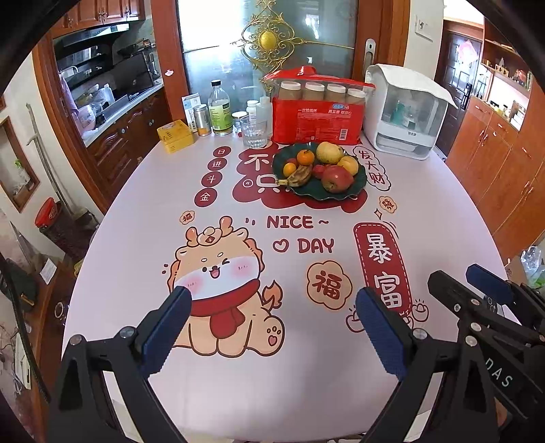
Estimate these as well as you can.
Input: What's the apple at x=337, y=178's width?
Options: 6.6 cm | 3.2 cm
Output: 6.6 cm
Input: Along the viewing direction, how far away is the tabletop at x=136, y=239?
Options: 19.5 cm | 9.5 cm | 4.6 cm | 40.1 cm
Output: 40.1 cm
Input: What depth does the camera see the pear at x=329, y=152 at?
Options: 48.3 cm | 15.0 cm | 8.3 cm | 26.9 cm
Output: 48.3 cm
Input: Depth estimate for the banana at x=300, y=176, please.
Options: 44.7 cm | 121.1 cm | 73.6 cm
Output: 44.7 cm
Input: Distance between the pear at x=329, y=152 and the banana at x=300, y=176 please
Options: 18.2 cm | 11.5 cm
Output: 11.5 cm
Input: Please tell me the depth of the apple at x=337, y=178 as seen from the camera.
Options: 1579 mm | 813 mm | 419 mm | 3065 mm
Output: 419 mm
